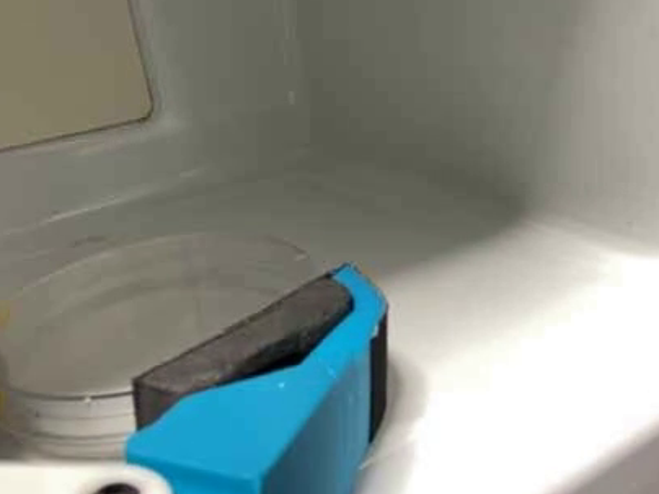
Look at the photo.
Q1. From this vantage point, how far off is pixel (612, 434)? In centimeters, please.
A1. about 13.5 cm

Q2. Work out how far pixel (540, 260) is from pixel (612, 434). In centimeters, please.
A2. about 6.7 cm

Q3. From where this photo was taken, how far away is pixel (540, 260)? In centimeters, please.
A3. about 19.5 cm

